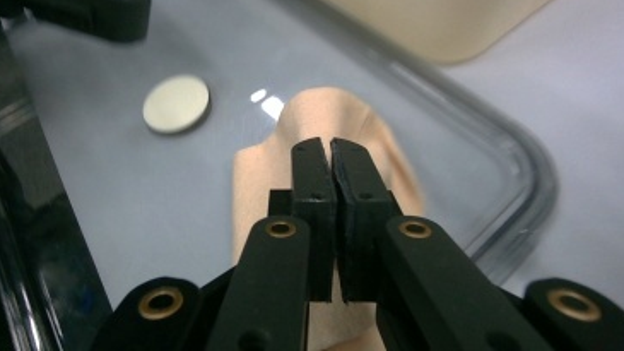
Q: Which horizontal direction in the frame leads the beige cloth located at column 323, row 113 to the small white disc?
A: Left
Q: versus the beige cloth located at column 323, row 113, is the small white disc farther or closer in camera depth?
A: Farther
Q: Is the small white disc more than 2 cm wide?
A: Yes
